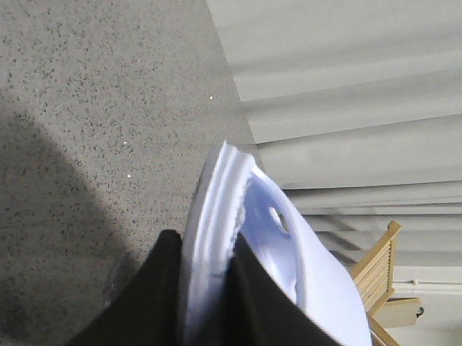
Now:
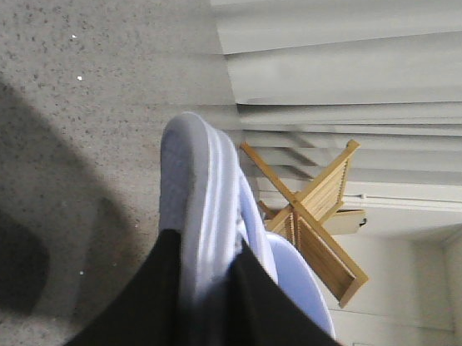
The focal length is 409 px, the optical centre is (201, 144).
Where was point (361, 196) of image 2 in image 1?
[413, 282]
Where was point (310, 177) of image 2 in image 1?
[354, 262]
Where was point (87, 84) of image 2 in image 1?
[135, 180]
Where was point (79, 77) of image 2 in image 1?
[128, 175]
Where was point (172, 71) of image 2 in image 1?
hidden
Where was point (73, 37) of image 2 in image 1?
[125, 143]
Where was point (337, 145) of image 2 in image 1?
[379, 228]
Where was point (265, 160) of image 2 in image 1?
hidden
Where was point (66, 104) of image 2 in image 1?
[117, 198]
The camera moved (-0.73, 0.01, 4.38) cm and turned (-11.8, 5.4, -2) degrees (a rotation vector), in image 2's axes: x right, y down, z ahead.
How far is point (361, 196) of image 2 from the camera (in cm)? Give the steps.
Same point in image 1: (413, 282)
Lens distortion: small
Corrected for the turn = (413, 282) rotated by (11.8, -5.4, 2) degrees = (355, 195)
Shift in x = 355 − 361 = -6 px, too small to triangulate
Depth ≈ 135.9 cm
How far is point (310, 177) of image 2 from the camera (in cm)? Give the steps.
Same point in image 1: (354, 262)
Lens distortion: small
Corrected for the turn = (354, 262) rotated by (11.8, -5.4, 2) degrees = (304, 177)
Shift in x = 304 − 310 = -6 px, too small to triangulate
Depth ≈ 128.1 cm
